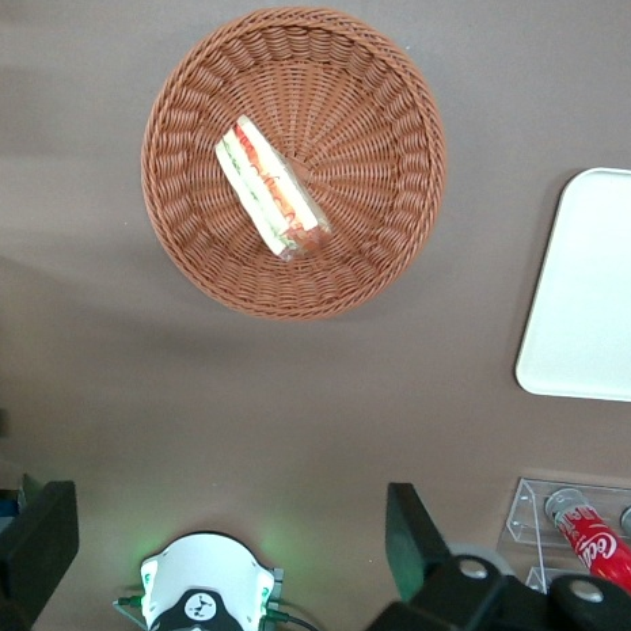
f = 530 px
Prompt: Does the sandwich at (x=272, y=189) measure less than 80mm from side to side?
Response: yes

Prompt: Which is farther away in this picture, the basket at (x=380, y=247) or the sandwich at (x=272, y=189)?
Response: basket

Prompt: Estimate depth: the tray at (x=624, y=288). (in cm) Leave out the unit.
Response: 59.6

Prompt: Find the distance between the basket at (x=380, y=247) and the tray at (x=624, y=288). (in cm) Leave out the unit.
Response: 29.2

